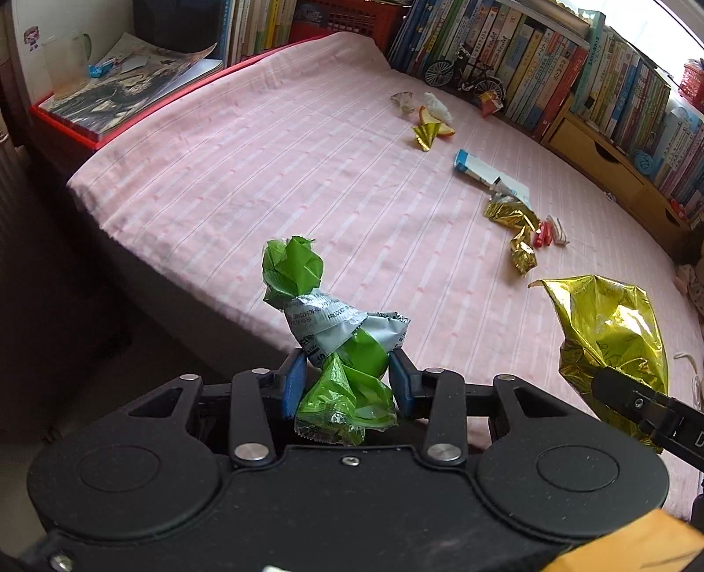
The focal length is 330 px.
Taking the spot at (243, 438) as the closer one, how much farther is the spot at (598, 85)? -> about 37.4 cm
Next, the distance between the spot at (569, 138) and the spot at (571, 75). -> about 13.3 cm
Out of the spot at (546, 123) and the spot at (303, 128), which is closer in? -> the spot at (303, 128)
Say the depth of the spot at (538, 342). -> about 28.1 cm
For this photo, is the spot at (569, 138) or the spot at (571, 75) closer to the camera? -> the spot at (571, 75)
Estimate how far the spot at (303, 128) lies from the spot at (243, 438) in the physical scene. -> about 38.3 cm
